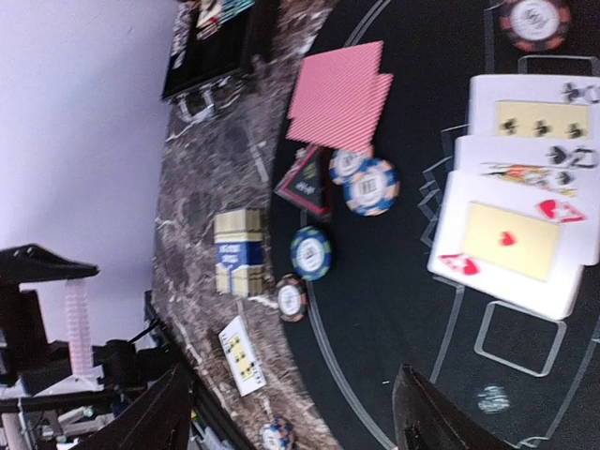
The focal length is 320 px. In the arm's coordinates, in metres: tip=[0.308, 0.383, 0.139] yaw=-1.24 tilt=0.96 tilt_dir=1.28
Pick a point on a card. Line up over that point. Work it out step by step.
Card: at (509, 241)
Spot straight below the gripper: (447, 317)
Offset right in the picture ≈ 0.038 m
Offset up in the picture ≈ 0.045 m
Picture right, in the arm's axes = (cos(yaw), sin(yaw)) = (cos(-1.24), sin(-1.24)) = (0.325, -0.946)
Picture up, in the arm's axes = (-sin(yaw), cos(yaw)) = (0.946, 0.325)
Move = offset right * picture right + offset up * picture up = 0.038 * (0.325, -0.946) + 0.045 * (0.946, 0.325) = (0.055, -0.021) m
New position = tip + move = (0.308, 0.383) + (0.055, -0.021) = (0.363, 0.362) m
Distance to move = sqrt(0.055^2 + (-0.021)^2) = 0.059 m
Lined up before moving (within 0.02 m)? 0.059 >= 0.02, so no
